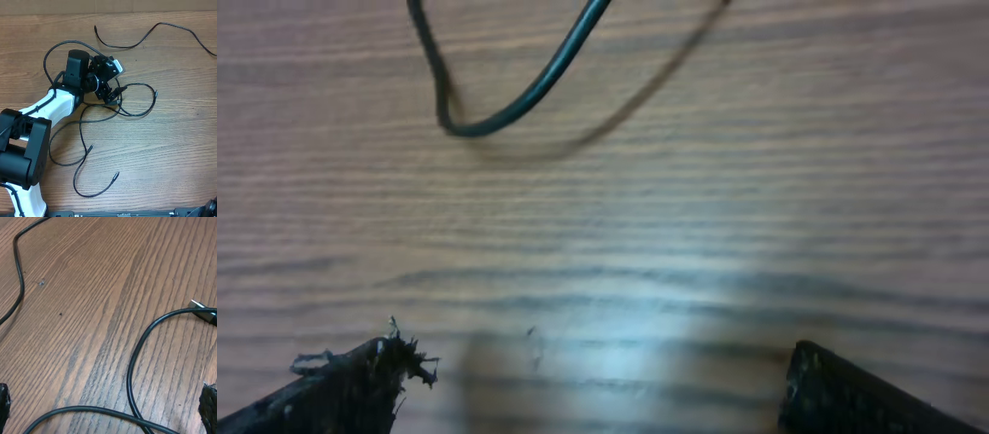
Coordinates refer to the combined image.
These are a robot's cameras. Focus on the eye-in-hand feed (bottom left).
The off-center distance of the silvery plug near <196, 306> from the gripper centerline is 3.6 in right.
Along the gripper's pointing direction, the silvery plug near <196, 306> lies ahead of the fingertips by 4.7 in.
